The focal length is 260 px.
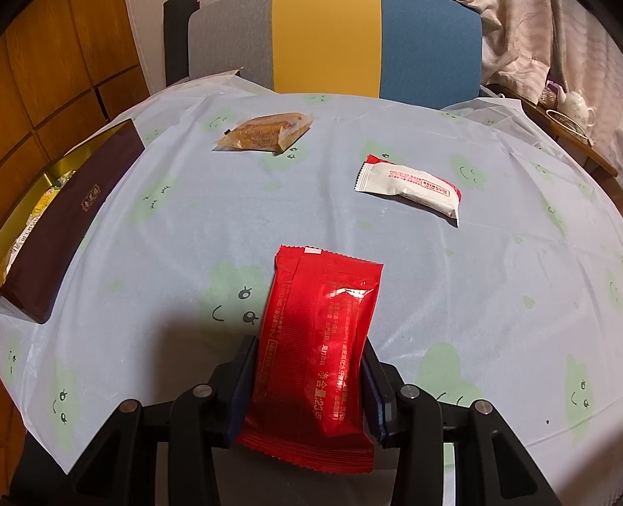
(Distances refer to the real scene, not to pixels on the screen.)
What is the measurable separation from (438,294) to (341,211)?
0.089m

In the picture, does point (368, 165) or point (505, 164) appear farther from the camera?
point (505, 164)

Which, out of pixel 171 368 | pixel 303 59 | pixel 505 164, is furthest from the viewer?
pixel 303 59

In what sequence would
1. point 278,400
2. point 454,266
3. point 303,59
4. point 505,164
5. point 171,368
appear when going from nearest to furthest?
point 278,400, point 171,368, point 454,266, point 505,164, point 303,59

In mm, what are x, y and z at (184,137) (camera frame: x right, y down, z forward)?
(-163, -155, 281)

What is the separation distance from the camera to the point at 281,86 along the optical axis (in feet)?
2.624

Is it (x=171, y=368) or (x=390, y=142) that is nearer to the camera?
(x=171, y=368)

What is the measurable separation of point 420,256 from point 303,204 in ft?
0.299

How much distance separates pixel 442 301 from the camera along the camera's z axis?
0.137m

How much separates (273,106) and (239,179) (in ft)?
0.631

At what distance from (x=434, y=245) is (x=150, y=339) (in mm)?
191

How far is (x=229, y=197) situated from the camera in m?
0.195

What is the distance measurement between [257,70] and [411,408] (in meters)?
1.030

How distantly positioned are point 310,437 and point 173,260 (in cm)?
13.8

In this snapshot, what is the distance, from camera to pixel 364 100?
348 mm

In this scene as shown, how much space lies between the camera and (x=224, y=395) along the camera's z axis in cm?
7.0

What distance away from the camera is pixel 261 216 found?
0.592 ft

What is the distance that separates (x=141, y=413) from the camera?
57mm

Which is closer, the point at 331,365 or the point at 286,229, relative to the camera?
the point at 331,365

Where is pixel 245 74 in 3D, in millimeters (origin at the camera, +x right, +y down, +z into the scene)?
(-238, -676, 771)

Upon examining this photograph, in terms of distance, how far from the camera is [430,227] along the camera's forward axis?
0.575 feet

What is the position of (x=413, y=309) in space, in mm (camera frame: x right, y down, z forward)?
(57, 31, 134)

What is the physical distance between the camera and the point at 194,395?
0.221 feet
